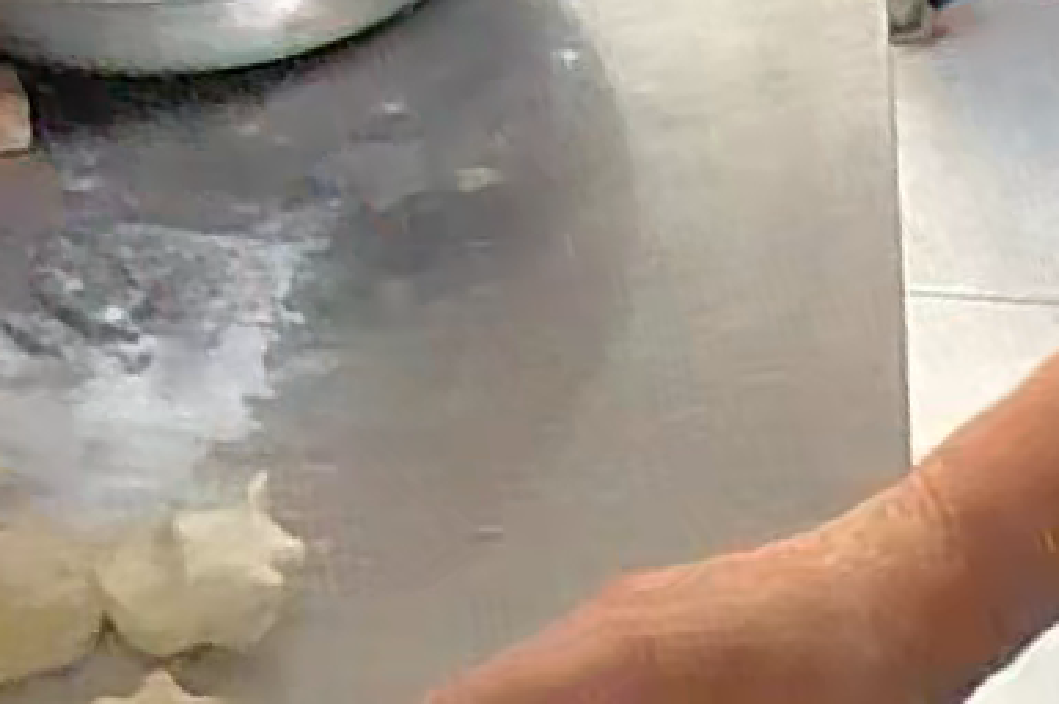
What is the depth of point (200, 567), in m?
0.437
